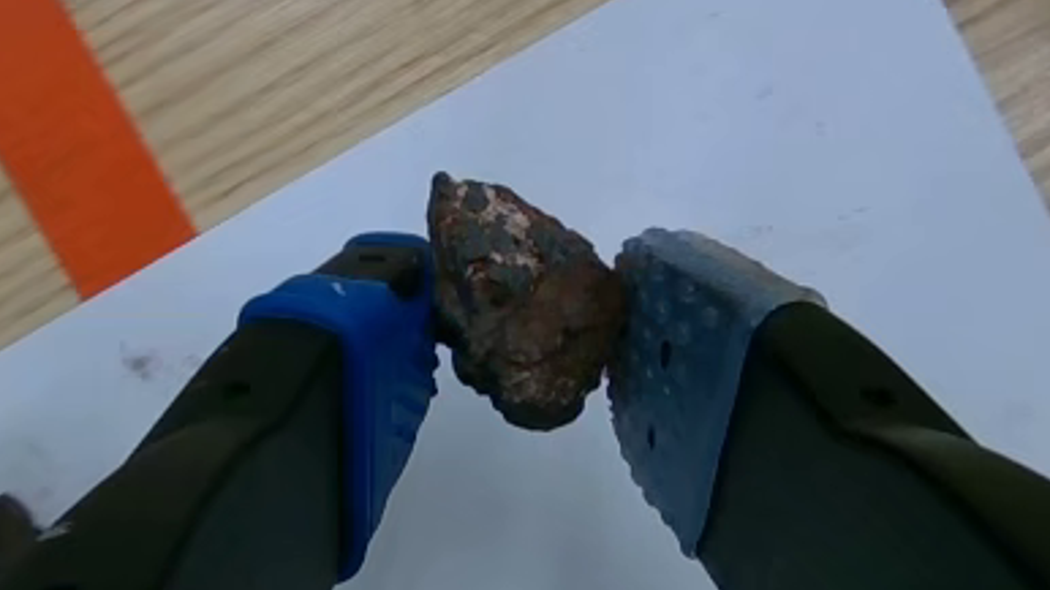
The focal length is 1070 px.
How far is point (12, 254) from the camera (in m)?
0.16
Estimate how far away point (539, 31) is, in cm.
16.2
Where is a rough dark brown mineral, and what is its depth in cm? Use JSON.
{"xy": [529, 303], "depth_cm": 13.3}
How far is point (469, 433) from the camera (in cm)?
16.3
